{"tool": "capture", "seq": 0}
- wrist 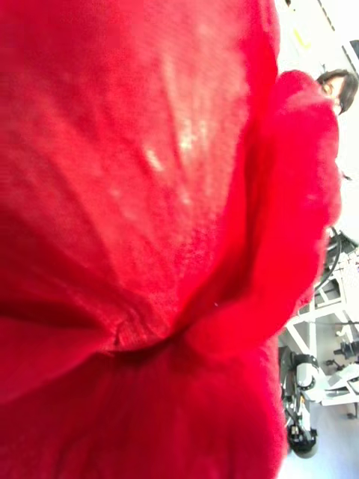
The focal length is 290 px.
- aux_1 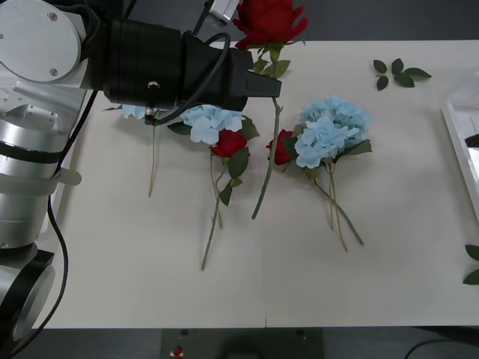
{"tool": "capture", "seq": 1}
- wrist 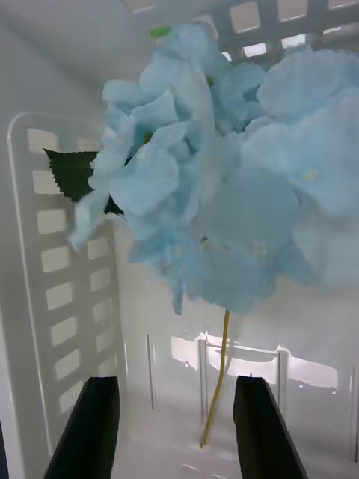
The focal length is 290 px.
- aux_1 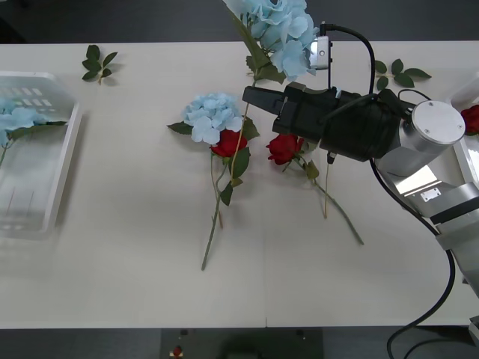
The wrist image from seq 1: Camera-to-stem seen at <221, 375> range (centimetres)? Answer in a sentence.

The camera is separated from the stem seen at <221, 375> by 23 centimeters.

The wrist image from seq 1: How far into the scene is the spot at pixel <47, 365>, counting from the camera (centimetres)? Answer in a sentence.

The distance between the lens and the spot at pixel <47, 365> is 19 centimeters.

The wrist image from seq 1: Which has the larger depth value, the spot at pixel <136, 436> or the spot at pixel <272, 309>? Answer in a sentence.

Of the spot at pixel <136, 436> and the spot at pixel <272, 309>, the one with the larger depth is the spot at pixel <136, 436>.

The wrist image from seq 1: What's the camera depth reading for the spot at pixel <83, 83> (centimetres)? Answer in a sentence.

Looking through the camera, the spot at pixel <83, 83> is about 21 centimeters away.

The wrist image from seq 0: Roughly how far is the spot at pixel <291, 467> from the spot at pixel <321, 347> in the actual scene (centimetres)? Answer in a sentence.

The spot at pixel <291, 467> and the spot at pixel <321, 347> sit about 185 centimeters from each other.

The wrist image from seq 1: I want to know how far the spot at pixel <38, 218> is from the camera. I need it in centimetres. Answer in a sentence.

The spot at pixel <38, 218> has a depth from the camera of 18 centimeters.

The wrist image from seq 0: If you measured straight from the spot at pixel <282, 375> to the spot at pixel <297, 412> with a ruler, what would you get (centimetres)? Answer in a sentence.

The spot at pixel <282, 375> and the spot at pixel <297, 412> are 25 centimeters apart.

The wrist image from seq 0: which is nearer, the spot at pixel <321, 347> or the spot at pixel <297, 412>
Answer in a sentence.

Looking at the spot at pixel <321, 347> and the spot at pixel <297, 412>, the camera sits closer to the spot at pixel <297, 412>.

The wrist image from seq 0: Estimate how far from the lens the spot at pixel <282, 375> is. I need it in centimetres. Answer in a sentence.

Looking through the camera, the spot at pixel <282, 375> is about 214 centimeters away.

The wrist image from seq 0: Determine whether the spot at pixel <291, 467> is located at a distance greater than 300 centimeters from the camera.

no

